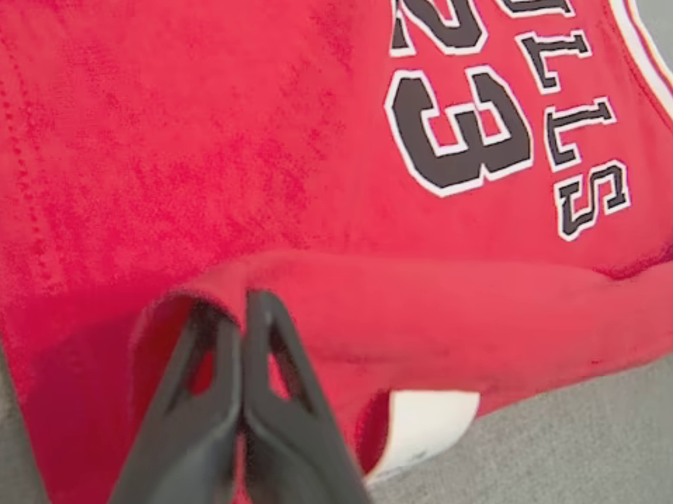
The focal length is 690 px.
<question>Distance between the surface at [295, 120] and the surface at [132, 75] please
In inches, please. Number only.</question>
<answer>1.9</answer>
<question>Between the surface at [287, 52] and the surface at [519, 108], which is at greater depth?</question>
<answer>surface at [519, 108]</answer>
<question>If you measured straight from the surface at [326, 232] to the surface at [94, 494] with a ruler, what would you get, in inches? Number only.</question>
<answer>3.5</answer>
